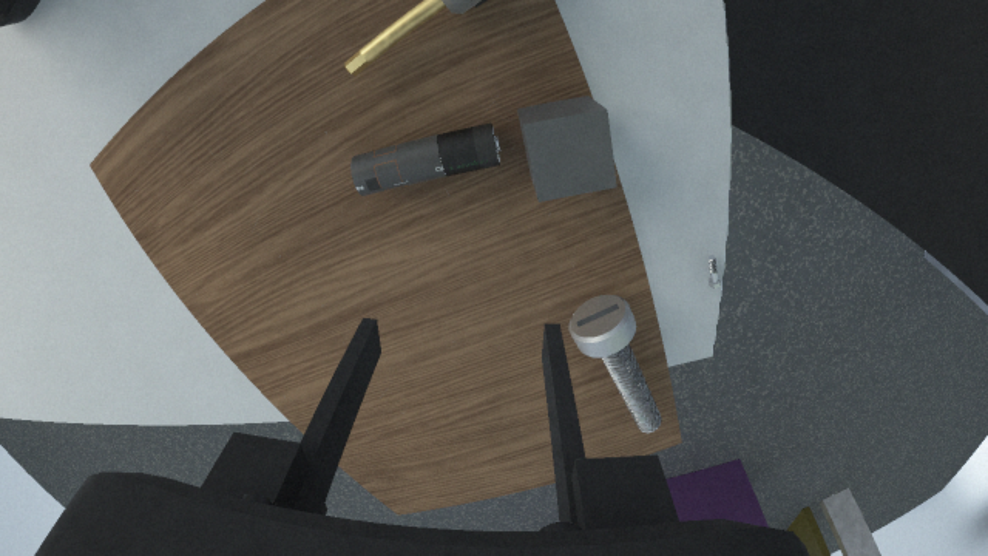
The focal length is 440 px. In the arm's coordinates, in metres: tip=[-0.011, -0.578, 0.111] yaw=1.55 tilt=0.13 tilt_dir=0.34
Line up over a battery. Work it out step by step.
Battery: pixel (426, 159)
Going straight down, the gripper lands at: (470, 174)
Error right in the picture ≈ -0.019 m
Error up in the picture ≈ 0.015 m
Picture right, in the arm's axes = (cos(yaw), sin(yaw)) = (cos(1.55), sin(1.55)) = (0.021, 1.000)
Picture up, in the arm's axes = (-sin(yaw), cos(yaw)) = (-1.000, 0.021)
Move = error right * picture right + error up * picture up = -0.019 * (0.021, 1.000) + 0.015 * (-1.000, 0.021) = (-0.015, -0.019) m
Target = tip + move = (-0.011, -0.578) + (-0.015, -0.019) = (-0.026, -0.597) m
Distance to move = sqrt((-0.015)^2 + (-0.019)^2) = 0.024 m
Lined up to begin with (within 0.02 m)? 0.024 >= 0.02, so no
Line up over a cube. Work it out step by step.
Cube: pixel (568, 147)
Going straight down, the gripper lands at: (470, 174)
Error right in the picture ≈ 0.042 m
Error up in the picture ≈ 0.026 m
Picture right, in the arm's axes = (cos(yaw), sin(yaw)) = (cos(1.55), sin(1.55)) = (0.021, 1.000)
Picture up, in the arm's axes = (-sin(yaw), cos(yaw)) = (-1.000, 0.021)
Move = error right * picture right + error up * picture up = 0.042 * (0.021, 1.000) + 0.026 * (-1.000, 0.021) = (-0.025, 0.043) m
Target = tip + move = (-0.011, -0.578) + (-0.025, 0.043) = (-0.036, -0.535) m
Distance to move = sqrt((-0.025)^2 + 0.043^2) = 0.050 m
Lined up to begin with (within 0.02 m)? 0.050 >= 0.02, so no
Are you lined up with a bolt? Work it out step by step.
Bolt: pixel (604, 337)
Going straight down, the gripper lands at: (470, 174)
Error right in the picture ≈ 0.072 m
Error up in the picture ≈ -0.078 m
Picture right, in the arm's axes = (cos(yaw), sin(yaw)) = (cos(1.55), sin(1.55)) = (0.021, 1.000)
Picture up, in the arm's axes = (-sin(yaw), cos(yaw)) = (-1.000, 0.021)
Move = error right * picture right + error up * picture up = 0.072 * (0.021, 1.000) + (-0.078) * (-1.000, 0.021) = (0.080, 0.070) m
Target = tip + move = (-0.011, -0.578) + (0.080, 0.070) = (0.069, -0.508) m
Distance to move = sqrt(0.080^2 + 0.070^2) = 0.106 m
Lined up (within 0.02 m)? 0.106 >= 0.02, so no
